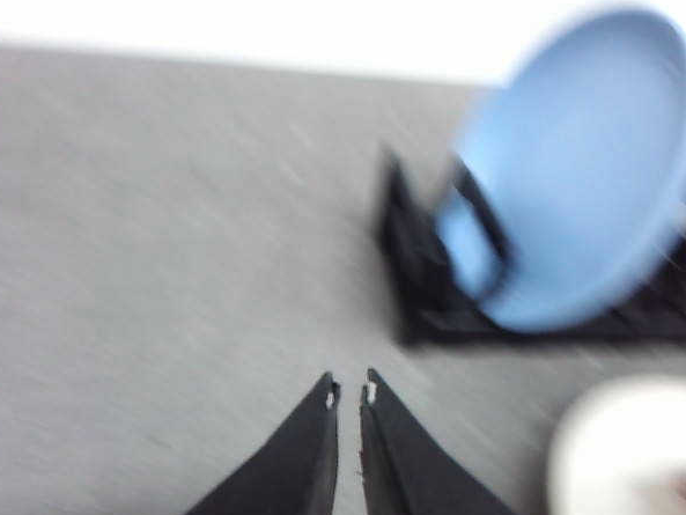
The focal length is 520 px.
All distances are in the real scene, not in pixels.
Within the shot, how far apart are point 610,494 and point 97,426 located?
0.267 m

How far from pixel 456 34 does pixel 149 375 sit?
0.577 m

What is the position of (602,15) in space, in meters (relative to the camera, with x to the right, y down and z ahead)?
(0.158, -0.147, 0.320)

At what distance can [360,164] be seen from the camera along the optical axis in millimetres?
525

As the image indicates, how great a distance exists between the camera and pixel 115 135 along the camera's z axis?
51.2 cm

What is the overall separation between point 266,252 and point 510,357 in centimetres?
19.1

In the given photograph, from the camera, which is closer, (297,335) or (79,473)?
(79,473)

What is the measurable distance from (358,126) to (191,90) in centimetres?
19.7

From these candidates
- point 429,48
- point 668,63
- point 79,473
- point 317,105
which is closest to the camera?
point 79,473

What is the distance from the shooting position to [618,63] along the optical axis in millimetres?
323

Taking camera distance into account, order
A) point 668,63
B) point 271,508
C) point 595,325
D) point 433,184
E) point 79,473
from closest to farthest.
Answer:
point 271,508 → point 79,473 → point 668,63 → point 595,325 → point 433,184

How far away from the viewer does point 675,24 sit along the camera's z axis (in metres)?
0.274

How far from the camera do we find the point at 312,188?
481 mm

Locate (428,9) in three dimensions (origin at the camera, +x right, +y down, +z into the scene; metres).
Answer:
(0.106, -0.308, 0.657)

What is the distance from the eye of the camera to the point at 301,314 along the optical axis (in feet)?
1.164

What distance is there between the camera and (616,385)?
33.8 cm

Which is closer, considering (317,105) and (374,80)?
(317,105)

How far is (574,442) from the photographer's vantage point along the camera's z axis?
27.0cm

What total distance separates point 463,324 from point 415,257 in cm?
5.7

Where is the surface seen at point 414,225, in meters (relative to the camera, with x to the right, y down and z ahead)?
(0.044, -0.020, 0.322)

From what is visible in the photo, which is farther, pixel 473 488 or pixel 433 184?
pixel 433 184

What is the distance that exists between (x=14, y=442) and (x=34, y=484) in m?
0.028

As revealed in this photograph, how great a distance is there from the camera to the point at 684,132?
0.267 meters
